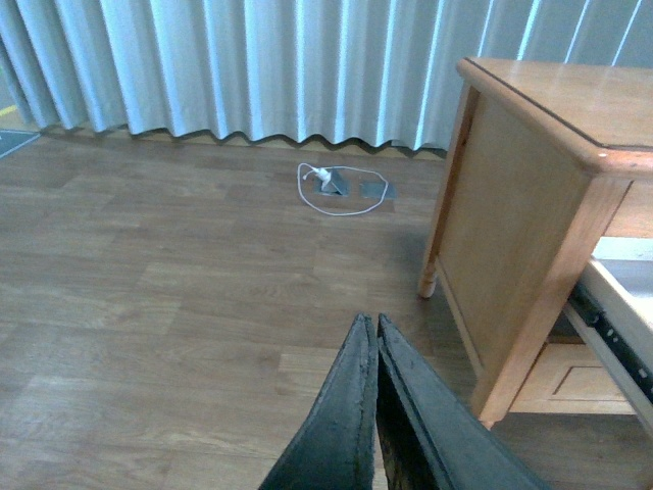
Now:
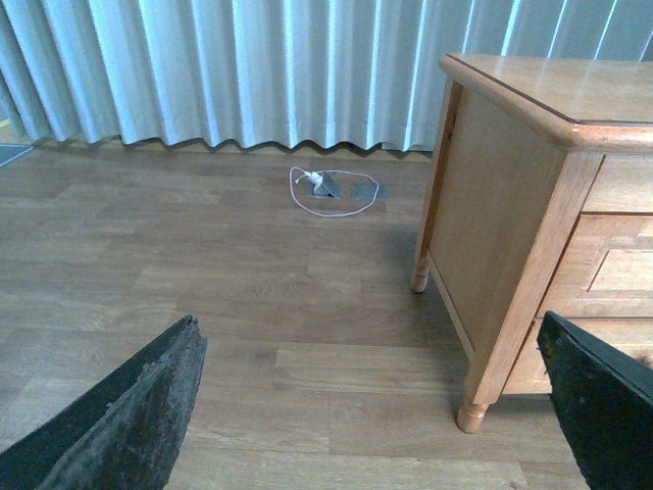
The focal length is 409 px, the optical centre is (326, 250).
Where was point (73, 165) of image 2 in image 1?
[80, 155]
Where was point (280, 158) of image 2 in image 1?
[288, 152]
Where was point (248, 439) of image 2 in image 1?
[250, 446]
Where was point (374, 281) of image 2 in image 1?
[381, 284]
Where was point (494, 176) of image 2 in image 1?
[511, 190]
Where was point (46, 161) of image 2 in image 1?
[53, 150]
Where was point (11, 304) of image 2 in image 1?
[15, 298]
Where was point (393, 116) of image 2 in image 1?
[404, 114]
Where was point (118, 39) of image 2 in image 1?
[127, 28]
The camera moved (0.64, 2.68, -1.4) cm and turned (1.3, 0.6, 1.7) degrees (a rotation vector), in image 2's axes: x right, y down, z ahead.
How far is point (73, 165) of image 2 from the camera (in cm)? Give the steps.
Same point in image 1: (80, 155)
Lens distortion: small
Corrected for the turn = (80, 155) rotated by (-1.3, -0.6, -1.7) degrees = (73, 172)
Disparity in y = 172 - 165 = 7 px, too small to triangulate
Estimated depth: about 157.4 cm
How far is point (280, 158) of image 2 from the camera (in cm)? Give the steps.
Same point in image 1: (288, 152)
Lens distortion: small
Corrected for the turn = (288, 152) rotated by (-1.3, -0.6, -1.7) degrees = (281, 163)
Disparity in y = 163 - 158 = 5 px, too small to triangulate
Estimated depth: about 169.4 cm
